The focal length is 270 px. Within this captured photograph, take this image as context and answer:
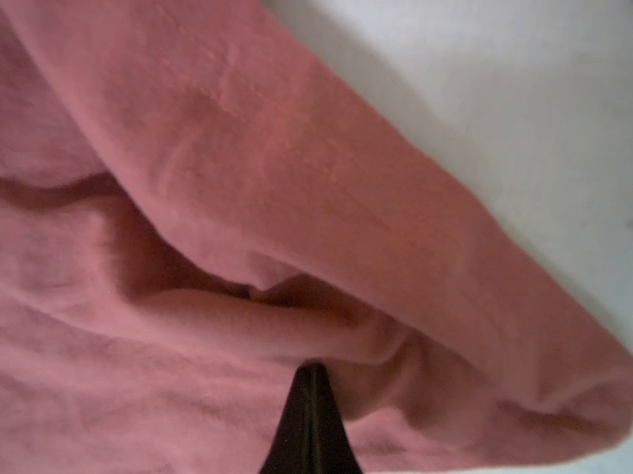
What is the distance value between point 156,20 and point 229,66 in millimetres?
18

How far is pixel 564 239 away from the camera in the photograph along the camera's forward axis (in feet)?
0.25

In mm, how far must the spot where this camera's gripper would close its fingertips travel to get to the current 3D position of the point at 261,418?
28

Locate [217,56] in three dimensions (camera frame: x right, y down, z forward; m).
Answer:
(-0.024, -0.041, 0.063)

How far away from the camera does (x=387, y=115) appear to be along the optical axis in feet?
0.24

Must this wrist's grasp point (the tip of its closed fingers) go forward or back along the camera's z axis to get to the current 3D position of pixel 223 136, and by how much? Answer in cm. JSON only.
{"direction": "back", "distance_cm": 2.9}

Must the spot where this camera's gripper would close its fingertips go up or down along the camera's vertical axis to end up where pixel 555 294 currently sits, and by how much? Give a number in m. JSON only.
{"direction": "up", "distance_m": 0.033}

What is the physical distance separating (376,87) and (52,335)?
13.8 cm

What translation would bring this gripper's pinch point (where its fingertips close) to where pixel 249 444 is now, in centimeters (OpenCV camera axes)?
(-2.4, 3.1, 1.4)

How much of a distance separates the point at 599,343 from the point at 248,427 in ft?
0.40

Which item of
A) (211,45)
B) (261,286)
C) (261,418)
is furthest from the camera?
(261,418)

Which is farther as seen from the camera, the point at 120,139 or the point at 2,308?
the point at 2,308

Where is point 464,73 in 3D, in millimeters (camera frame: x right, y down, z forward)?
(38, -40, 69)

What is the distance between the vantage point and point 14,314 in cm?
9.4

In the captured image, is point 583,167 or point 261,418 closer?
point 583,167

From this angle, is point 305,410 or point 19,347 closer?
point 305,410

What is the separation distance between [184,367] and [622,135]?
14.8 cm

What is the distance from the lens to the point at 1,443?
0.12m

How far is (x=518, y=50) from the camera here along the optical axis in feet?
0.22

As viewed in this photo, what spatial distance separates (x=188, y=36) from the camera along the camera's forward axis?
6.0 cm

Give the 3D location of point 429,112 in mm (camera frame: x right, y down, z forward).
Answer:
(30, -32, 72)

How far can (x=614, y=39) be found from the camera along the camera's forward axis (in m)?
0.06

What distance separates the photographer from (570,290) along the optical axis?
0.262 feet

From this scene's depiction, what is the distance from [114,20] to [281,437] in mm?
98

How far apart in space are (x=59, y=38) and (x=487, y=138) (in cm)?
10.8

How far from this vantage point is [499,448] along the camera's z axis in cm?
9.5

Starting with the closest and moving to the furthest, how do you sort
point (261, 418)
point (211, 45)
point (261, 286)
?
point (211, 45) → point (261, 286) → point (261, 418)
